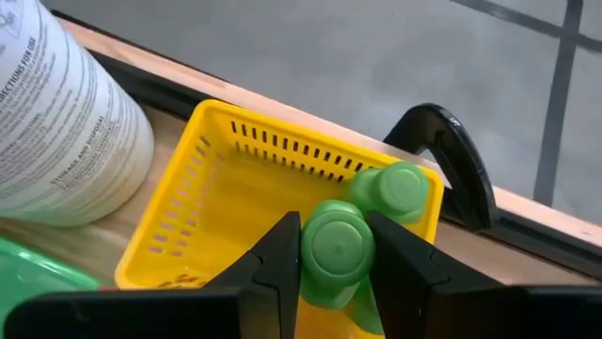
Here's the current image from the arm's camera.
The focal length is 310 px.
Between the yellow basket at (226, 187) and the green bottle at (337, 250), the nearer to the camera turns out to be the green bottle.
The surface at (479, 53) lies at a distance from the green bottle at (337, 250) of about 1.59 m.
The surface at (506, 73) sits 1.34 m from the camera.
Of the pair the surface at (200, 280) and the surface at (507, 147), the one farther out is the surface at (507, 147).
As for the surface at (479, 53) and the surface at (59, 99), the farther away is the surface at (479, 53).
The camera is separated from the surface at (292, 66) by 1.26 m.
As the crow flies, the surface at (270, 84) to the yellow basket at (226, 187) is 1.08 m.
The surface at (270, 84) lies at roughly 1.23 m from the camera.
